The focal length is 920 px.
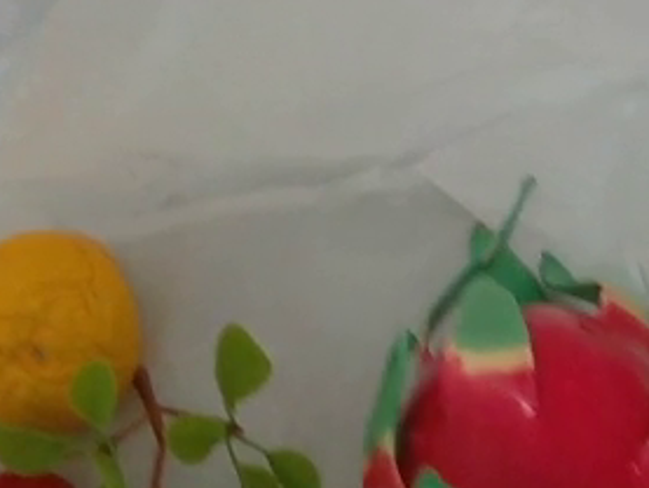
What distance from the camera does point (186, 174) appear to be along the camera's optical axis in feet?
1.335

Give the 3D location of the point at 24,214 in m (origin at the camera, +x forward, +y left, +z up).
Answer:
(0.398, 0.127, 0.012)

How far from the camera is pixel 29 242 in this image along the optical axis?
0.314 m

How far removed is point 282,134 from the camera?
41.7 centimetres

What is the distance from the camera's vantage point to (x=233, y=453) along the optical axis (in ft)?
1.048

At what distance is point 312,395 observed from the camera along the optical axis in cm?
33.2

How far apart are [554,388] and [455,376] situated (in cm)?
2.5

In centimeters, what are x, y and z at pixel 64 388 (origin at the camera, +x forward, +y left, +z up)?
(30.6, 8.6, -4.8)

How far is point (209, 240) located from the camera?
38.2cm

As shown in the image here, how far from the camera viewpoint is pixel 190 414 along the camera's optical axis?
0.331 m

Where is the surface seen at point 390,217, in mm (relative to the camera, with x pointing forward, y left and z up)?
(383, -28, 11)

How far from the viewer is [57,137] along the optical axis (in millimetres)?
427

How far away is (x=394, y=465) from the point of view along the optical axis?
23.2 centimetres

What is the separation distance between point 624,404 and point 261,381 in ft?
0.496

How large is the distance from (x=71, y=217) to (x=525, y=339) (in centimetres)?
22.9
